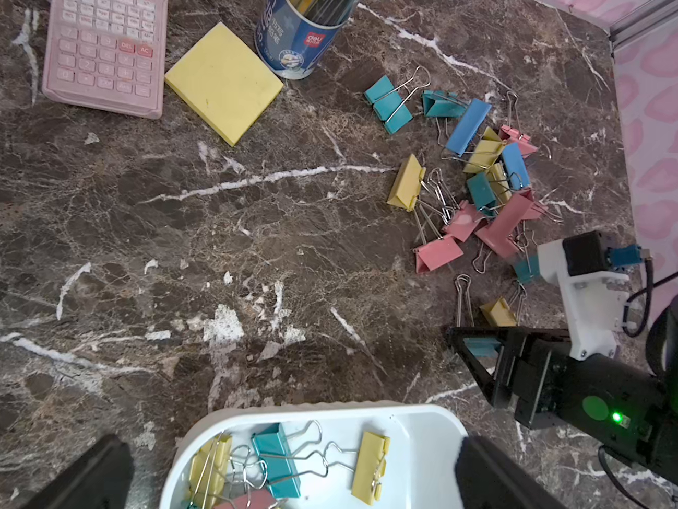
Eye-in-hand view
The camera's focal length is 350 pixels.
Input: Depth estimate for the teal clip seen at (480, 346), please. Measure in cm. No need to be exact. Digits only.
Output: 36
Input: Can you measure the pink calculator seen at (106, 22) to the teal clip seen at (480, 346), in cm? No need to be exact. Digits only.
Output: 42
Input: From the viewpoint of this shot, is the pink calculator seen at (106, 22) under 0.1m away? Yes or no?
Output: No
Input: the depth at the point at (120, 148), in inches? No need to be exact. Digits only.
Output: 10
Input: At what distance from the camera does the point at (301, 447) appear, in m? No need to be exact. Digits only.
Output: 0.30
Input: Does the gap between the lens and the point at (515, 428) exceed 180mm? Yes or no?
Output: Yes
